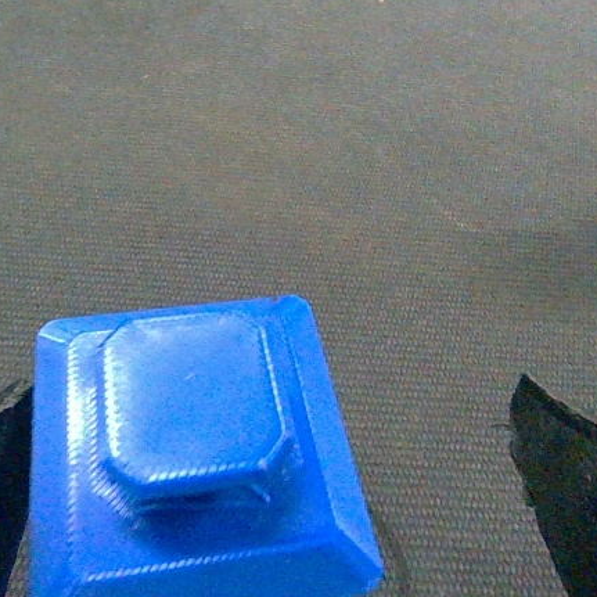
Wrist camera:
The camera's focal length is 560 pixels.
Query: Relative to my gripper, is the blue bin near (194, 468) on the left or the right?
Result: Left.
